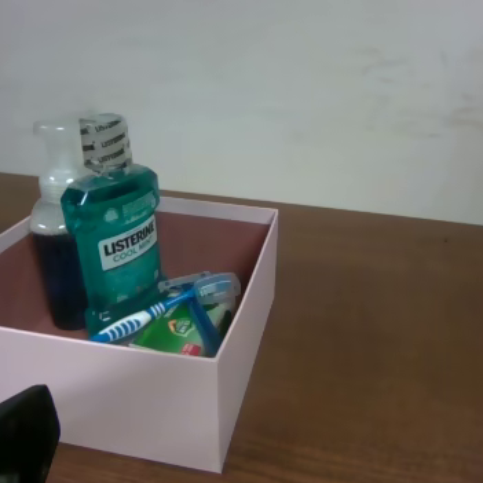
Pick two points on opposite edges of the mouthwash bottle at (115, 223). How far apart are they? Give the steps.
Actual size ≈ 15.1 cm
Endpoints: (93, 116), (133, 311)
Apparent size = √((133 - 93)² + (311 - 116)²) = 199 px
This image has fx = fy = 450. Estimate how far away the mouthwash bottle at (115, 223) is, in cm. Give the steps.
Distance = focal length × actual size / apparent size = 450 × 15.1 / 199 = 34.1 cm
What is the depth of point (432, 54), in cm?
52.8
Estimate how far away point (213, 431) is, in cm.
25.0
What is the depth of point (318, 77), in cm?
56.2
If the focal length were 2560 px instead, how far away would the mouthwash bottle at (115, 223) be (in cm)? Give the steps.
Distance = focal length × actual size / apparent size = 2560 × 15.1 / 199 = 194.3 cm
